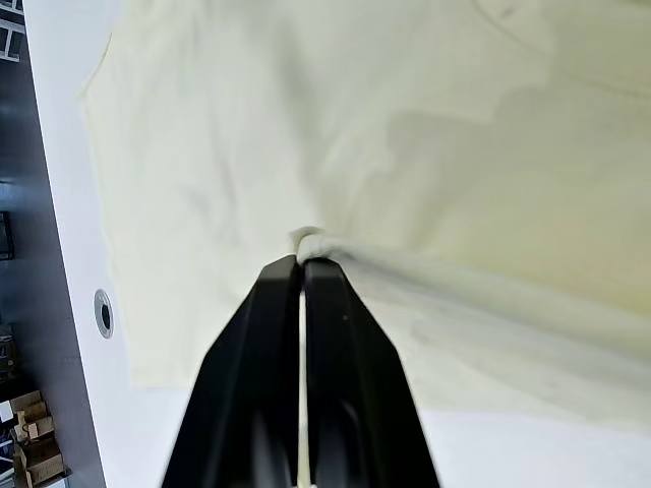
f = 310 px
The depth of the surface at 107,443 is 42.9 cm.
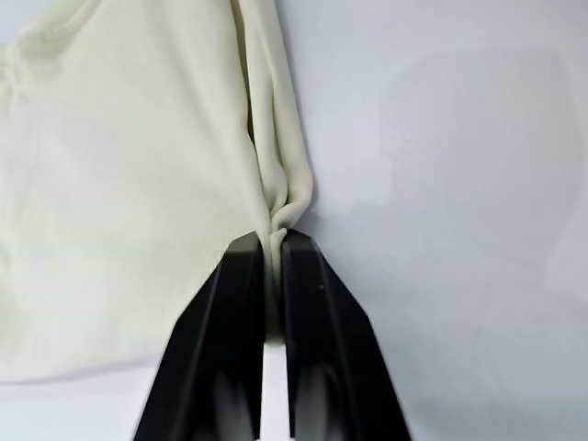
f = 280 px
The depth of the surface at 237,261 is 7.1 cm.
